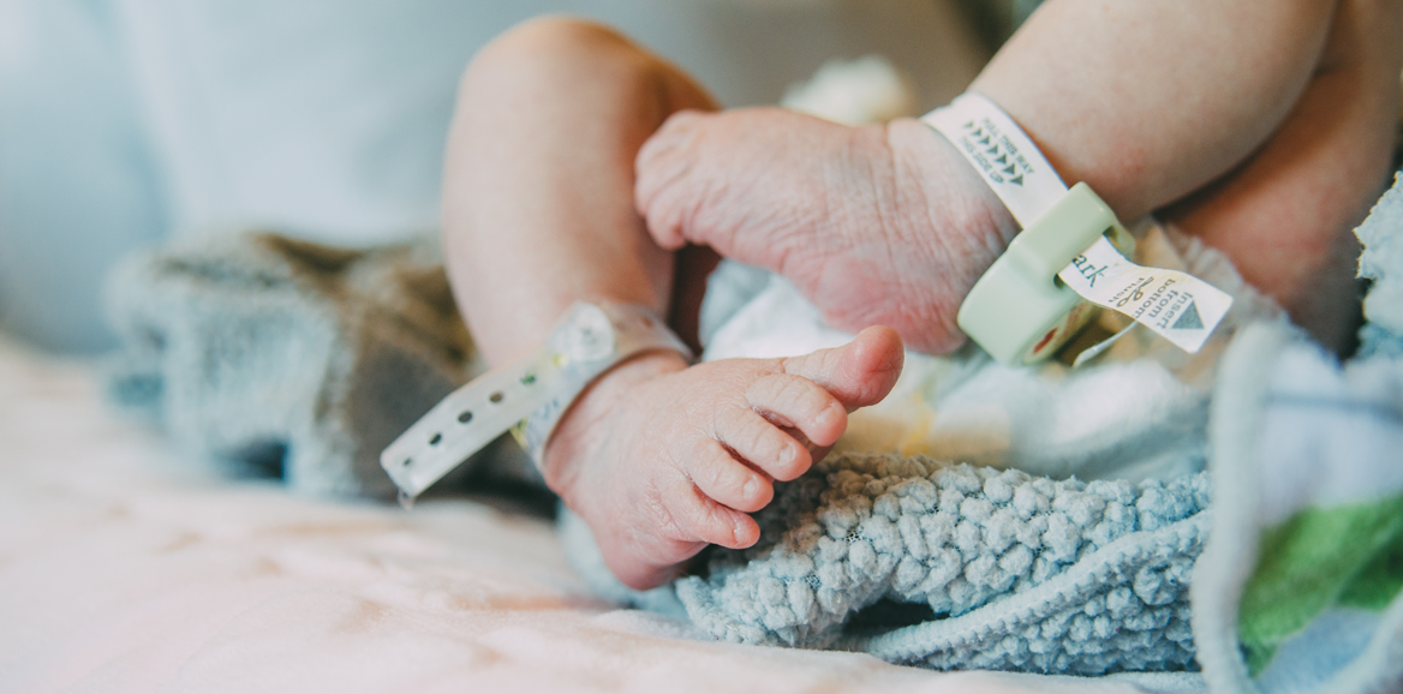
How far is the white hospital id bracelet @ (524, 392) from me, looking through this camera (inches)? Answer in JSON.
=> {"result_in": 6.7}
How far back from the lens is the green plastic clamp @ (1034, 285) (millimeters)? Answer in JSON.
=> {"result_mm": 150}
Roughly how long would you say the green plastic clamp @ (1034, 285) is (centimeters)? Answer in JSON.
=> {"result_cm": 3.0}
